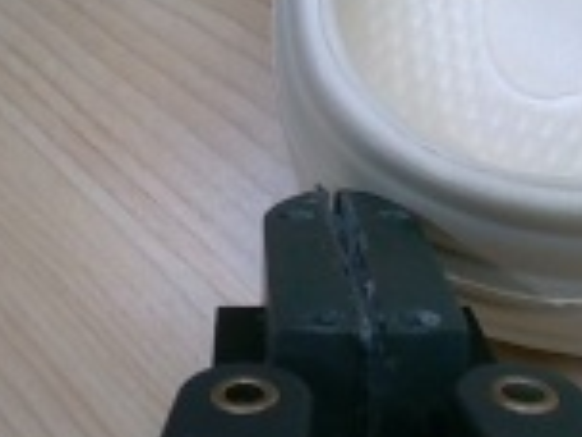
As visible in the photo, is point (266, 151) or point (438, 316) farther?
point (266, 151)

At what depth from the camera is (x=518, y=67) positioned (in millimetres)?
108

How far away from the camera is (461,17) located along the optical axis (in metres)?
0.12

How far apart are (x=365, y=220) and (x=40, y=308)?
0.249 ft

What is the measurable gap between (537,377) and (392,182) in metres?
0.03

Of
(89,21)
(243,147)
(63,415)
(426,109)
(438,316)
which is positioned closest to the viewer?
(438,316)

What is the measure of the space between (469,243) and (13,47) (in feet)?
0.40

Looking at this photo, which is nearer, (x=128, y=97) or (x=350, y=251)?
(x=350, y=251)

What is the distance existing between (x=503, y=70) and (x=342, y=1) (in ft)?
0.08

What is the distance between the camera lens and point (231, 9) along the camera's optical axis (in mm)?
175

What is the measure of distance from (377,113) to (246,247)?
0.181 ft

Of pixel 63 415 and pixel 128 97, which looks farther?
pixel 128 97

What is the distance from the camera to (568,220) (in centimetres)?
9.1

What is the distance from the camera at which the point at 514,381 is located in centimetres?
7.5

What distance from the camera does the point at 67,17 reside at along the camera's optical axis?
18.0 centimetres

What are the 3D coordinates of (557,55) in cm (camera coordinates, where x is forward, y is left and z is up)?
(10.7, -3.4, 2.1)

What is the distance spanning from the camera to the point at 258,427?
0.225ft

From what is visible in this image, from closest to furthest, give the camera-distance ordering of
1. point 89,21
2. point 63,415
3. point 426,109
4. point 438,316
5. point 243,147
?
point 438,316 < point 426,109 < point 63,415 < point 243,147 < point 89,21

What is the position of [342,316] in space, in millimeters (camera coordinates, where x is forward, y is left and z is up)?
(82, -5, -10)

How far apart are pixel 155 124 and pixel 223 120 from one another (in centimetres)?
1.4

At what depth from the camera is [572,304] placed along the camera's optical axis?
0.320ft

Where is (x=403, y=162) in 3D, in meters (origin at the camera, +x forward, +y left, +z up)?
(0.096, -0.013, 0.006)

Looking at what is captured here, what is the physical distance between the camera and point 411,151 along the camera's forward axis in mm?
96
